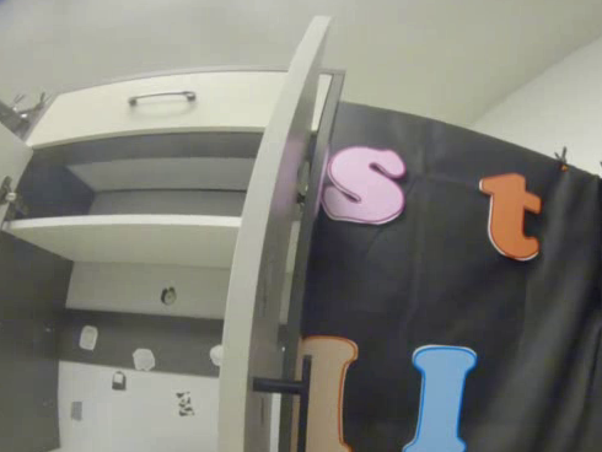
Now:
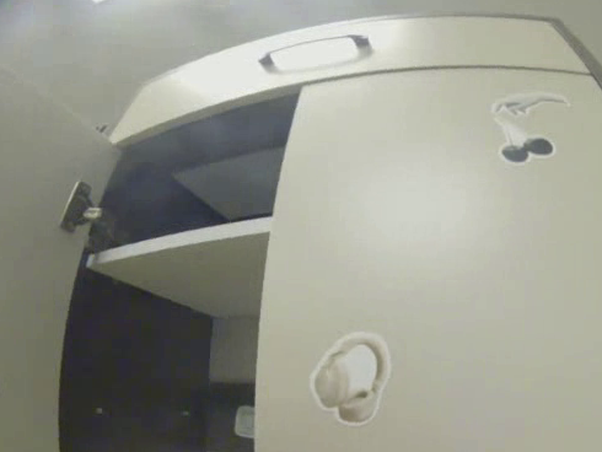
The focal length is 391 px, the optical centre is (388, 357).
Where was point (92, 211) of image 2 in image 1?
[11, 195]
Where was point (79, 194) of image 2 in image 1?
[4, 184]
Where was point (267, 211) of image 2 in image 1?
[120, 189]
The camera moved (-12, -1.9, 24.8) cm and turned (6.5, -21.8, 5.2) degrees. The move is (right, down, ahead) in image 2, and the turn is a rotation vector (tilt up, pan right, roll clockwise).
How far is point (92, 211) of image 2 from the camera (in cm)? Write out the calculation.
In image 1: (11, 195)
Lens distortion: too large to triangulate
Estimated depth ≈ 26.9 cm
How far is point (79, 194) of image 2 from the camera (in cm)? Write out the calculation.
In image 1: (4, 184)
Lens distortion: too large to triangulate
Estimated depth ≈ 25.1 cm
